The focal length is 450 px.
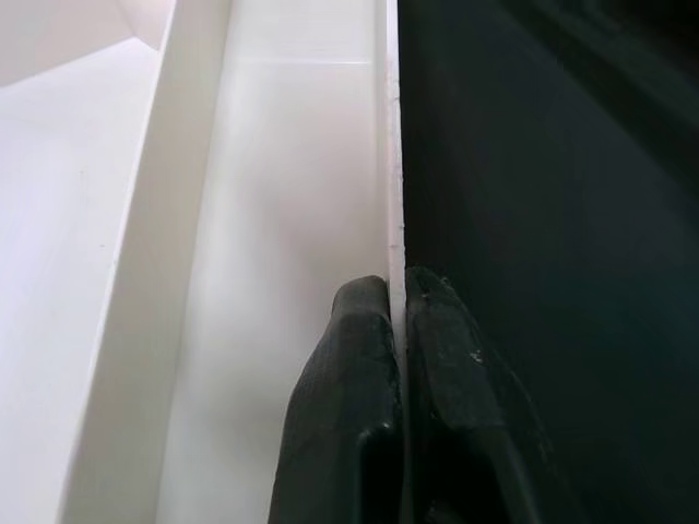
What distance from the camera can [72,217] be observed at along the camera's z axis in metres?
0.19

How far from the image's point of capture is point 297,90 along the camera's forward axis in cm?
21.3

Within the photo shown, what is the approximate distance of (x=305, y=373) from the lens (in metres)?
0.07

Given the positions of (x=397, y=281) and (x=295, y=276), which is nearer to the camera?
(x=397, y=281)

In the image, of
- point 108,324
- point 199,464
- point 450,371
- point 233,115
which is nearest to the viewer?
point 450,371

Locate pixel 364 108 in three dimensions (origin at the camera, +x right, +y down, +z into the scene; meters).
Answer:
(0.005, -0.070, 0.204)

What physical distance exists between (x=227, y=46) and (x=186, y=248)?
116 millimetres

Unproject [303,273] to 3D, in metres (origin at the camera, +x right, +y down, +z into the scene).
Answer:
(-0.019, 0.005, 0.168)

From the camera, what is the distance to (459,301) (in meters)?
0.08

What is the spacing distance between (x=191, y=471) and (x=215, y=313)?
53 millimetres

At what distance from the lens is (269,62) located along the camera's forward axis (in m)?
0.22

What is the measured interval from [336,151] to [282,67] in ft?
0.20

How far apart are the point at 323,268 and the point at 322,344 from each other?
0.318 feet

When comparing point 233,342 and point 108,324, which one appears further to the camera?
point 233,342

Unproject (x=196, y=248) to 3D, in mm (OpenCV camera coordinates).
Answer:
(-63, -5, 177)

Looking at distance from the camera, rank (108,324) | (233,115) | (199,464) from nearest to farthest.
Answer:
1. (108,324)
2. (199,464)
3. (233,115)

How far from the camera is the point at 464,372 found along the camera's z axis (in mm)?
62

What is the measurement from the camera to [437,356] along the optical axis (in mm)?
64

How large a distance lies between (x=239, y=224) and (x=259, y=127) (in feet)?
0.17

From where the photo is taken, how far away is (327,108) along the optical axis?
0.21m

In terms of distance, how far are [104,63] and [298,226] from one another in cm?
15.0

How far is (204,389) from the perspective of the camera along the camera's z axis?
0.15 m
